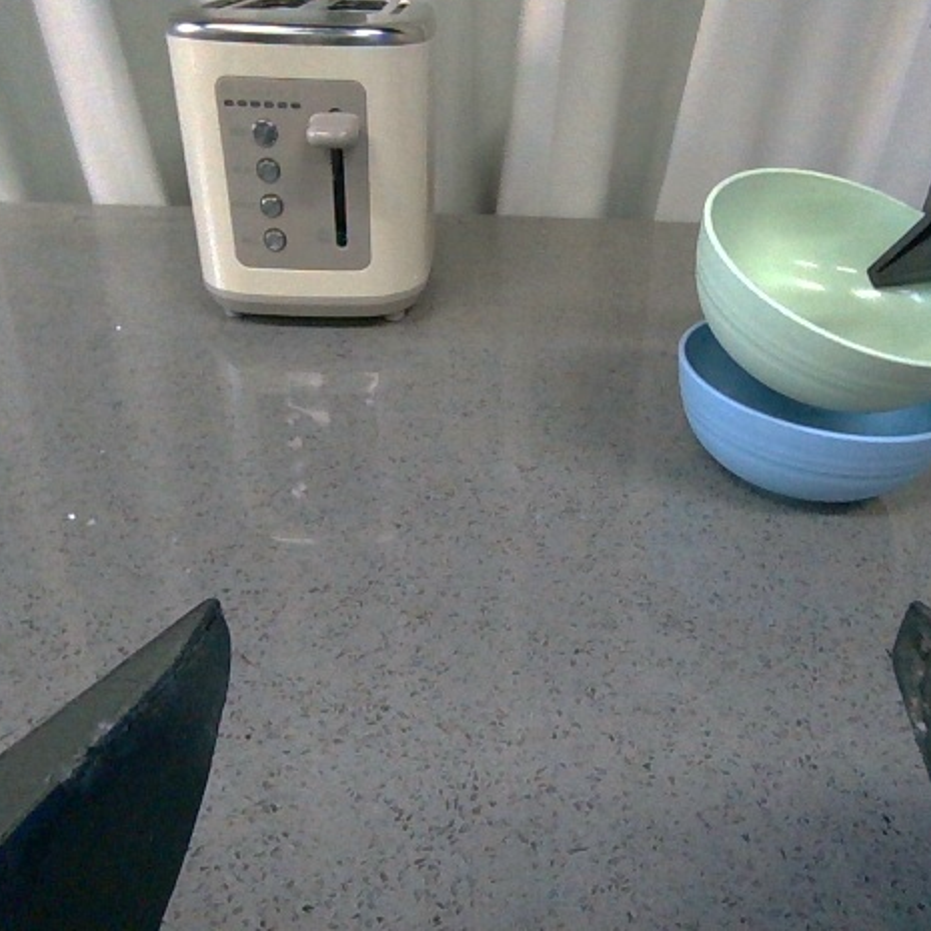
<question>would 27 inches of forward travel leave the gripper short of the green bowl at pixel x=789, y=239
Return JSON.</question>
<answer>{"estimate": false}</answer>
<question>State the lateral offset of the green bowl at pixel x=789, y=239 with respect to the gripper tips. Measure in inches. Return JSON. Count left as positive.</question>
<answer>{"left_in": -5.9}</answer>
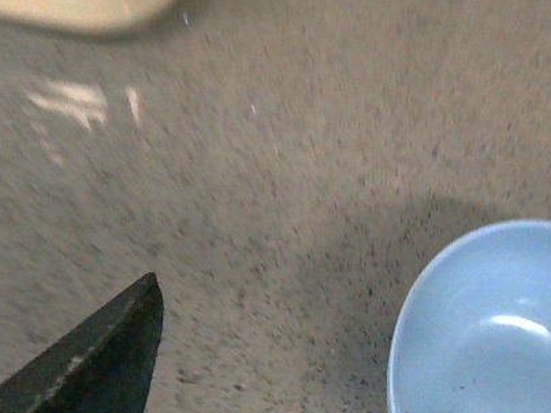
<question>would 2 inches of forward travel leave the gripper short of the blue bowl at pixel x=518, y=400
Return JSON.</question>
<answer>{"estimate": true}</answer>
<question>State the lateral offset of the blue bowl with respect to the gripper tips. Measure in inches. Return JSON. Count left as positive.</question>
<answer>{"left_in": -2.7}</answer>
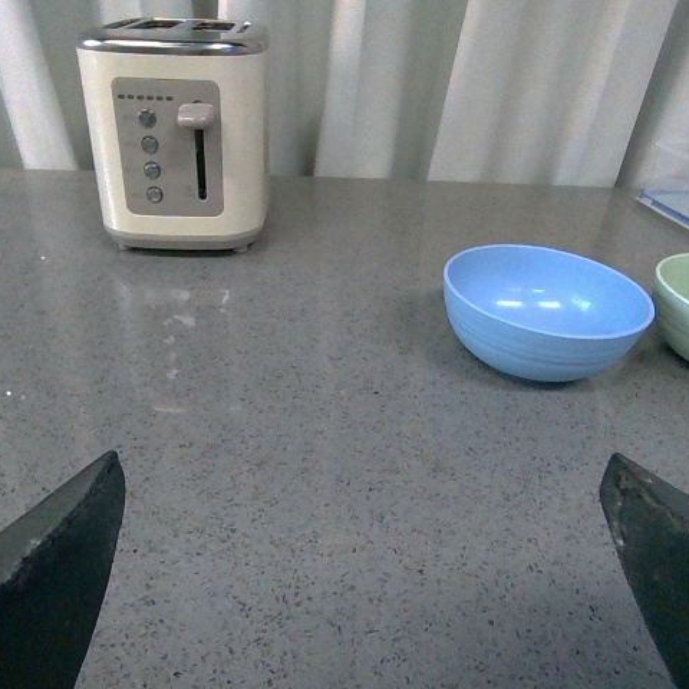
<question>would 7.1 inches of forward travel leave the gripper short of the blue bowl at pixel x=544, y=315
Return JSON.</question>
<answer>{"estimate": true}</answer>
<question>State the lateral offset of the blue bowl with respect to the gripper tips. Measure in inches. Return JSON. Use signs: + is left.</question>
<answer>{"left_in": -6.7}</answer>
